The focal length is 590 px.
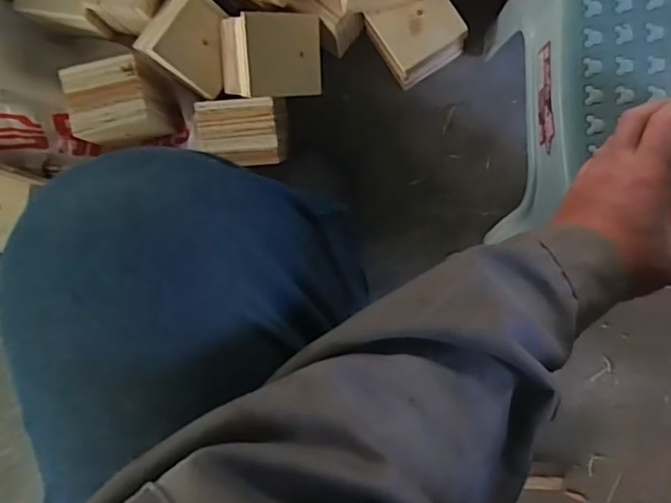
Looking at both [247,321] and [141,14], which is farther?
[141,14]

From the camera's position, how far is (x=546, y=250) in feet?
1.14

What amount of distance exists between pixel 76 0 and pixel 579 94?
0.69m

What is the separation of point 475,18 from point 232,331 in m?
0.62

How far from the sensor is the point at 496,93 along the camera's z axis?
0.76 metres

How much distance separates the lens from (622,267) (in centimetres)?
36.0

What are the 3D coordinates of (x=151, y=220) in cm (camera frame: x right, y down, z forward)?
(-8.1, -1.4, 27.0)

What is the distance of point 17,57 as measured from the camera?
872mm

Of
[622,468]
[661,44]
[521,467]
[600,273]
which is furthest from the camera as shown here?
[622,468]

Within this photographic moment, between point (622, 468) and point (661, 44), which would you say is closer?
point (661, 44)

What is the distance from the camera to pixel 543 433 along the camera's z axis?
732mm

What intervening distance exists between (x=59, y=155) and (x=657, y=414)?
91.9cm

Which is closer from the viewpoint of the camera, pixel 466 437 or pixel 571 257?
pixel 466 437

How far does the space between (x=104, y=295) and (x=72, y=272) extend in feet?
0.06

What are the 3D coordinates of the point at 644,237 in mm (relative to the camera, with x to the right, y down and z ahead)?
(199, -9, 363)

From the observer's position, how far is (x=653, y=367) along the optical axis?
0.73 m

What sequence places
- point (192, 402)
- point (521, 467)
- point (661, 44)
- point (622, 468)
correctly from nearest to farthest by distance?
point (192, 402)
point (521, 467)
point (661, 44)
point (622, 468)

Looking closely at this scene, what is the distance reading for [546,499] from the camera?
2.416 ft

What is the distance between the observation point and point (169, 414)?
0.27 metres

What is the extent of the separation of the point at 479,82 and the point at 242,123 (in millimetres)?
316

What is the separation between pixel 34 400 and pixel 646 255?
35.5 cm

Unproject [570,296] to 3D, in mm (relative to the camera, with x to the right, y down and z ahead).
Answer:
(140, 27, 340)

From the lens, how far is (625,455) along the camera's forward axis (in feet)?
2.41
